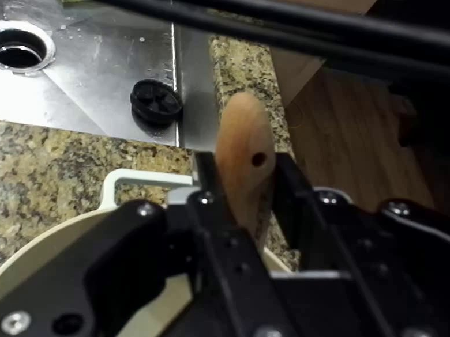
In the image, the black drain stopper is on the left.
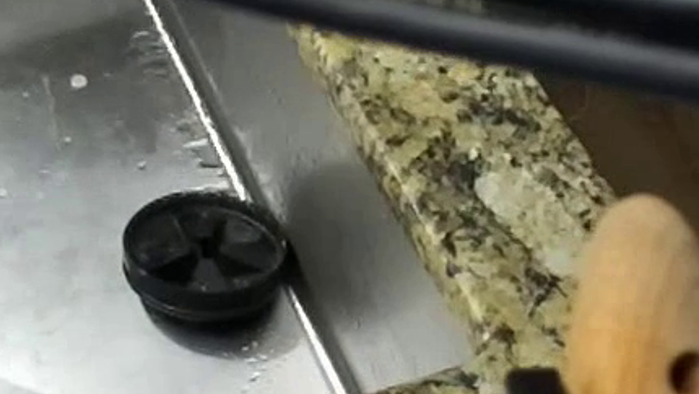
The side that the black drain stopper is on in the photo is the left.
